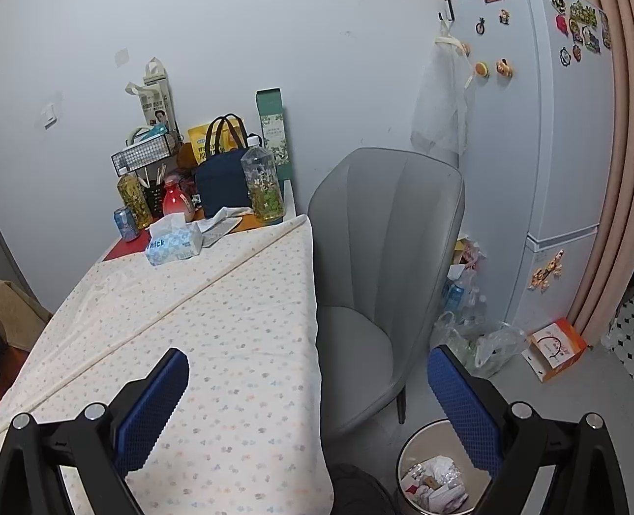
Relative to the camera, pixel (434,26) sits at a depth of 86.4 centimeters.
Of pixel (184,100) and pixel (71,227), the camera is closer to pixel (184,100).
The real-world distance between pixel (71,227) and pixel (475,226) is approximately 188.8 centimeters.
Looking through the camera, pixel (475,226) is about 113.8 centimeters away.
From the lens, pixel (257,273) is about 59.9 centimeters away.
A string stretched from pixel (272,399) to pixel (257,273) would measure 29.6 centimeters.
